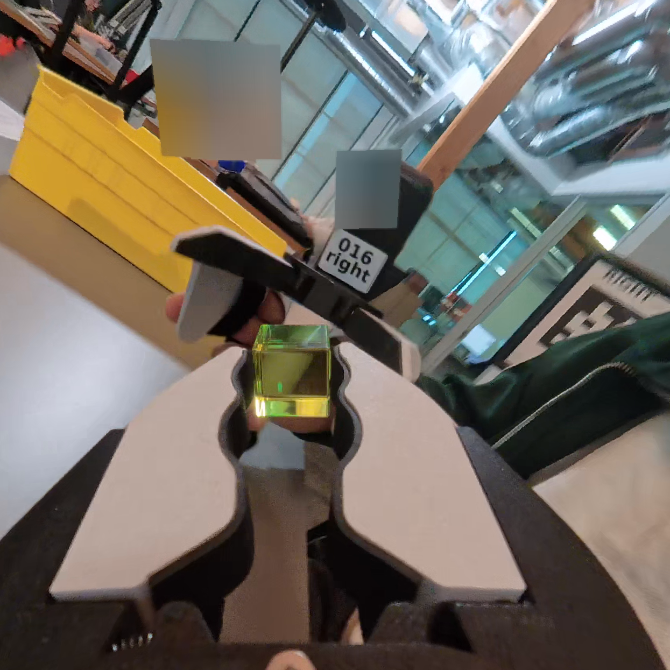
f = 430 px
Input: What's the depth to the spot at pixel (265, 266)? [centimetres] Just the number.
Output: 21.6
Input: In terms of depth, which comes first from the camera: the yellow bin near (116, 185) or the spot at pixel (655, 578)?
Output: spot at pixel (655, 578)
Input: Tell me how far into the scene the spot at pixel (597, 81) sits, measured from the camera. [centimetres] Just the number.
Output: 281.9
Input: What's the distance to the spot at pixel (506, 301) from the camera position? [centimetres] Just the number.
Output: 459.3
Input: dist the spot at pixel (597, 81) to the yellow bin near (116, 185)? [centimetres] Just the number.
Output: 319.3
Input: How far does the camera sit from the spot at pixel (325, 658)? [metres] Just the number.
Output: 0.048
